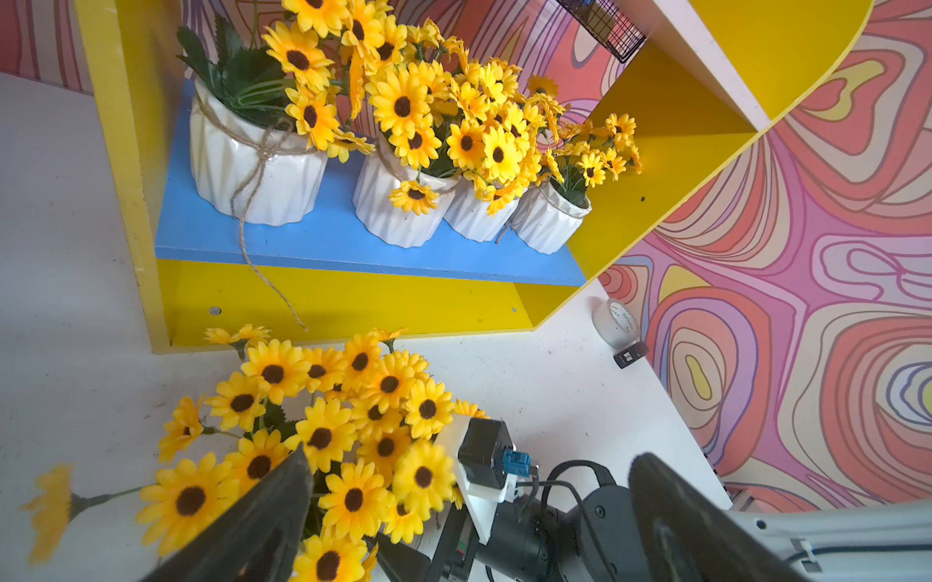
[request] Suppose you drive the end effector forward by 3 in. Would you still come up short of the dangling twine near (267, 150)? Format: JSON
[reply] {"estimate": true}
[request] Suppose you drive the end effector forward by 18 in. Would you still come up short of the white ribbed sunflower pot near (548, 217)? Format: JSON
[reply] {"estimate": false}
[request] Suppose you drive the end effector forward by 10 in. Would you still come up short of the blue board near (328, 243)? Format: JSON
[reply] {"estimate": false}
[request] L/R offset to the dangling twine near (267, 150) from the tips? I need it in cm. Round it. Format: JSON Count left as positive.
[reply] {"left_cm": 14}
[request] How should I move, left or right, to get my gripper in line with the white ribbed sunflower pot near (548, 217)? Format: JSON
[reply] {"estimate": "right"}
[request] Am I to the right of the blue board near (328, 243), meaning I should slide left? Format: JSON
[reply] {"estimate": true}
